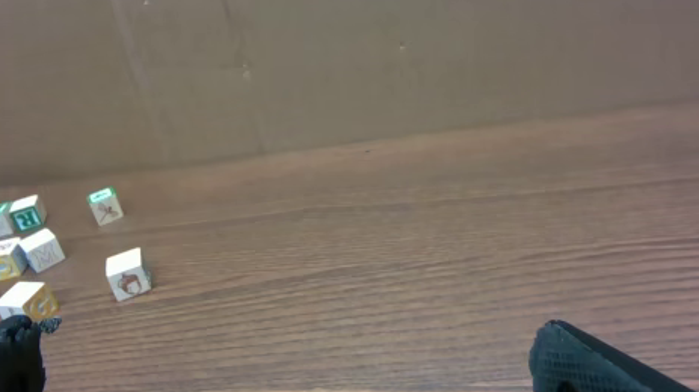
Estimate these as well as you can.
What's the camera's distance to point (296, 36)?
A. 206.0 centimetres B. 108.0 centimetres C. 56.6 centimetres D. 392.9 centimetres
C. 56.6 centimetres
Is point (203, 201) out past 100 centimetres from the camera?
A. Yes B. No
B. No
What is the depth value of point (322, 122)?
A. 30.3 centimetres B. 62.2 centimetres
B. 62.2 centimetres
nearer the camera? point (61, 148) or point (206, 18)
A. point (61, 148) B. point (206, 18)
B. point (206, 18)
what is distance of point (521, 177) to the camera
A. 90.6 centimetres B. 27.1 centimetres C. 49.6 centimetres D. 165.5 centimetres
C. 49.6 centimetres
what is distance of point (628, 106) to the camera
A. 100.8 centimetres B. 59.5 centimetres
B. 59.5 centimetres
